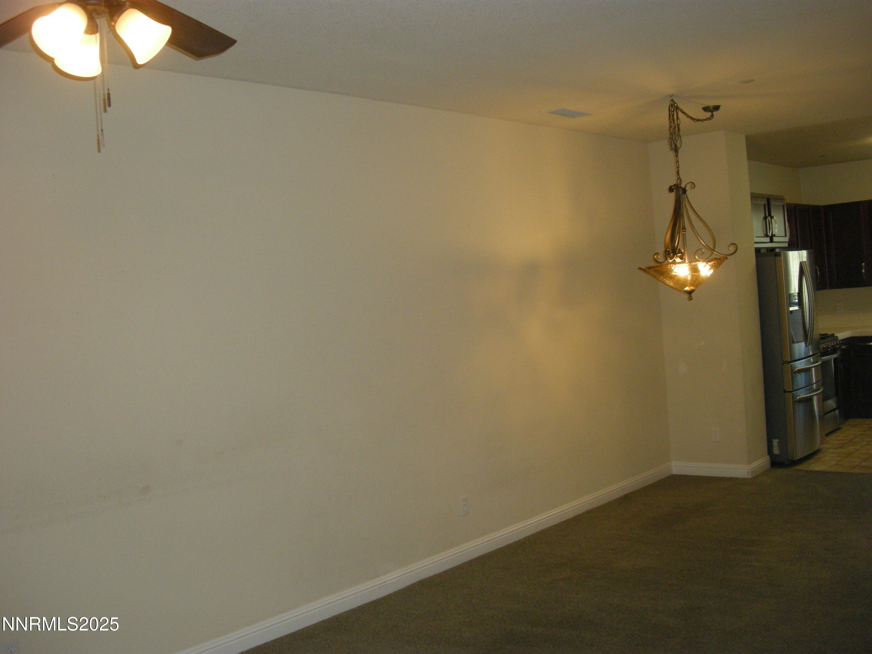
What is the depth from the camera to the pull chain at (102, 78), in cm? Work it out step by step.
Edges: (99, 16), (103, 147)
True span across the view ≈ 30.9 cm
Span in pixels = √((103 - 99)² + (147 - 16)²) = 131 px
Focal length ≈ 930 px
Depth = focal length · true span / span in pixels = 930 · 30.9 / 131 = 219.4 cm
